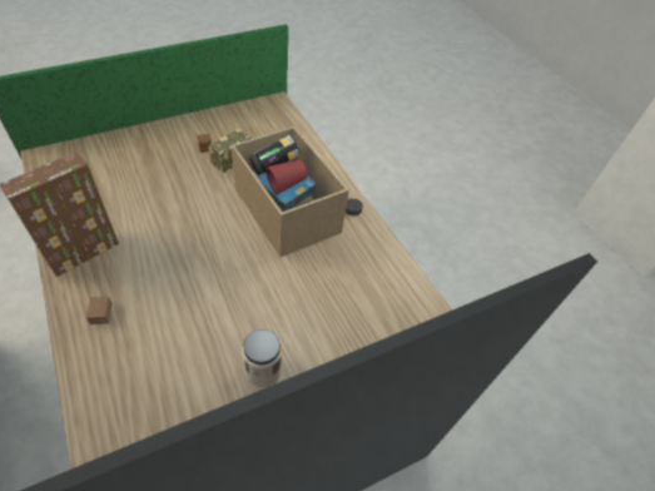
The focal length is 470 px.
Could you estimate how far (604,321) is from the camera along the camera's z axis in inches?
83.44

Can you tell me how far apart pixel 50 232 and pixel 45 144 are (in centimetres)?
57.2

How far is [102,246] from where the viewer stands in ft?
4.03

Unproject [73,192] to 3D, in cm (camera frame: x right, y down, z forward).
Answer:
(-59.5, -12.4, 106.6)

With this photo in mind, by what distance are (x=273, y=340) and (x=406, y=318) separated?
0.38 m

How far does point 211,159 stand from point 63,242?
1.741 ft

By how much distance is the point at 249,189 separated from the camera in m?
1.31

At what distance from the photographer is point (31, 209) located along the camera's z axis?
3.335 feet

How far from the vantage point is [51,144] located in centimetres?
150.4

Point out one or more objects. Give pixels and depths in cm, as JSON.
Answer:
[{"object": "box", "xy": [61, 212], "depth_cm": 107.6}, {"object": "block", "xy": [99, 310], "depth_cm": 109.4}, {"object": "jar", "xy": [262, 358], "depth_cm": 95.9}]

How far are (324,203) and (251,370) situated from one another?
46.7cm

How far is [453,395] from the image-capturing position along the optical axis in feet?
3.60

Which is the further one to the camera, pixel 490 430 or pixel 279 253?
pixel 490 430

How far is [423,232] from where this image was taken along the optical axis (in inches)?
93.05

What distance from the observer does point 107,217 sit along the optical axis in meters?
1.18

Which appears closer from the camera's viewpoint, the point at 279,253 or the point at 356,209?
the point at 279,253

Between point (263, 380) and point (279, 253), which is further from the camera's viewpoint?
point (279, 253)

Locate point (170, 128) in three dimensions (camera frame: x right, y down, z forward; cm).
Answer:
(-54.4, -40.4, 160.9)
